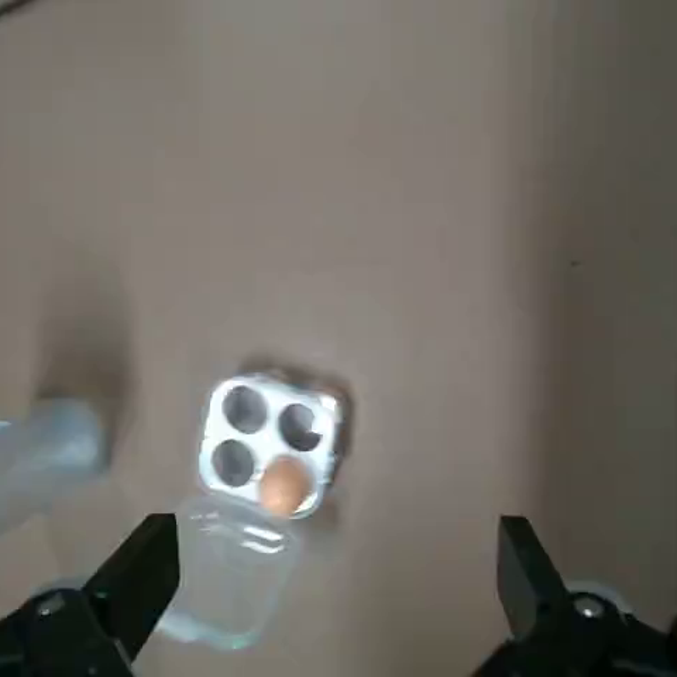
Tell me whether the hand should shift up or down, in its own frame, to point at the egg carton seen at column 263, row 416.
Down.
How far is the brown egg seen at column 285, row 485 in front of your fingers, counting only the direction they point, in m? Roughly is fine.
0.25 metres.
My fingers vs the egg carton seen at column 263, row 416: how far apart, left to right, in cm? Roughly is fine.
Left: 8 centimetres.
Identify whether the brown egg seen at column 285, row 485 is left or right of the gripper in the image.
Left.
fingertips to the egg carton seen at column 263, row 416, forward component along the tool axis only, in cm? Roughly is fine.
28 centimetres.
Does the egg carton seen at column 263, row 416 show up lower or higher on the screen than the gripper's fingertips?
Higher.
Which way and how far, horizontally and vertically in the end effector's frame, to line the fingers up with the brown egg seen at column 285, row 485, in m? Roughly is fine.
Left: 0.06 metres, down: 0.09 metres.
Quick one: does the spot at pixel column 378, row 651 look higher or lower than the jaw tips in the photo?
Lower.
